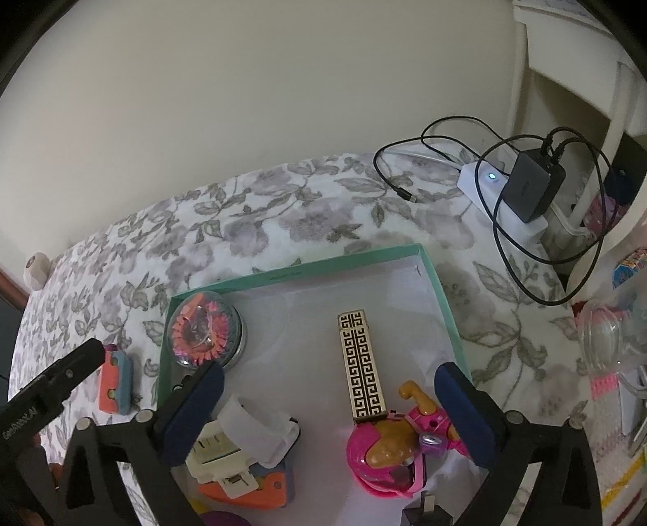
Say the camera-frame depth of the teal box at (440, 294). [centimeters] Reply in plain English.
From where the picture was taken, the teal box at (440, 294) is about 17.1 cm away.
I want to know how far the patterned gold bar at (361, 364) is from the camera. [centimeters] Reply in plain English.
The distance between the lens and the patterned gold bar at (361, 364) is 15.3 cm.
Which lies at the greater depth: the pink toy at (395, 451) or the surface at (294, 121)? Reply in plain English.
Of the two, the pink toy at (395, 451) and the surface at (294, 121), the farther is the surface at (294, 121).
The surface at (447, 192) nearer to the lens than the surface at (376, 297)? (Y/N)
N
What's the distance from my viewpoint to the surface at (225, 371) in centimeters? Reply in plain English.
The distance between the lens and the surface at (225, 371) is 18.6 cm.
